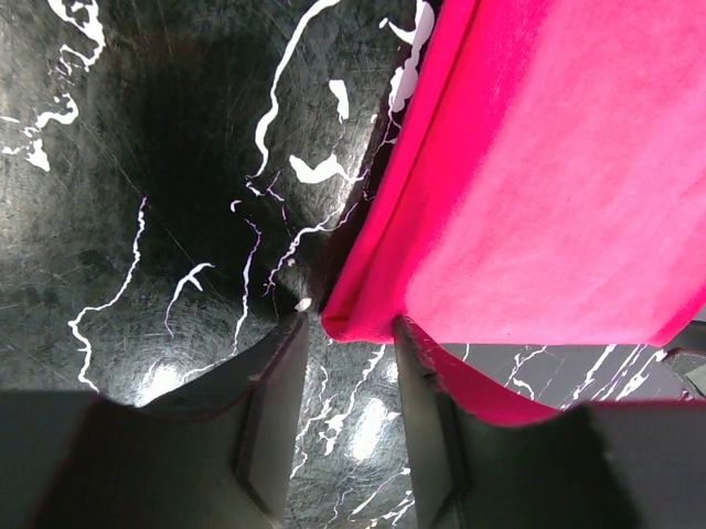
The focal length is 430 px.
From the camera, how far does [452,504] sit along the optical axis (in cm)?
6.8

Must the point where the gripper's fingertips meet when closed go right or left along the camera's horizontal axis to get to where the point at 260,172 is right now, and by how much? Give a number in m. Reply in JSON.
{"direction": "left", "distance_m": 0.024}

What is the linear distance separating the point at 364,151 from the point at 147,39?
6.2 cm

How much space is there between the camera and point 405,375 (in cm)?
12.0

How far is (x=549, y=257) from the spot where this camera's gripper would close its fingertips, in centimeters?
8.3

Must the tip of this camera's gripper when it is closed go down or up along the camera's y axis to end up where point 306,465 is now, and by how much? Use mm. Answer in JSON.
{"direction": "down", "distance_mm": 72}

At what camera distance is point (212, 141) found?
109 millimetres

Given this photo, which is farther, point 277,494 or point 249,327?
point 249,327

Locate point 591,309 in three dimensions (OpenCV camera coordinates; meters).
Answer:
(0.109, 0.019, 0.197)

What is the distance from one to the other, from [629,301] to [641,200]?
0.06 meters

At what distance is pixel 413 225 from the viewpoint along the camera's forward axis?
13.3cm

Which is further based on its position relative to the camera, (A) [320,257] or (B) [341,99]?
(A) [320,257]

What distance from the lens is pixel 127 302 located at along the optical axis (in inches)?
4.77

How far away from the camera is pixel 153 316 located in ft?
0.42

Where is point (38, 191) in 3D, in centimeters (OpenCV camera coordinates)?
(-7.3, -1.8, 9.8)

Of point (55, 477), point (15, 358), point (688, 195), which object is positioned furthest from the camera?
point (688, 195)

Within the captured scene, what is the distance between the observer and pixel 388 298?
0.472 ft

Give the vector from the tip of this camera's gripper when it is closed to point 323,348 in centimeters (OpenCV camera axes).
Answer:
(-1.0, 1.1, 1.5)

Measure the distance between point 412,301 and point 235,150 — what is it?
0.245 feet

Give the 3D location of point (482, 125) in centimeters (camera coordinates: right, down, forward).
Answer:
(3.6, -4.0, 12.0)

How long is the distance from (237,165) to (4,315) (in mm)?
71

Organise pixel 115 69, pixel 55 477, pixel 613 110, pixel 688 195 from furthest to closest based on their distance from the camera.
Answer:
pixel 688 195
pixel 613 110
pixel 115 69
pixel 55 477

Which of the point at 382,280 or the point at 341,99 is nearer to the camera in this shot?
the point at 341,99

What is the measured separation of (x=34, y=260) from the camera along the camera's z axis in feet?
0.35

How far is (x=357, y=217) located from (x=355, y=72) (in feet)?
0.14

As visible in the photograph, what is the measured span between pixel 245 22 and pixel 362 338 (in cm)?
10.3

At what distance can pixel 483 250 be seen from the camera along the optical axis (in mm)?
149
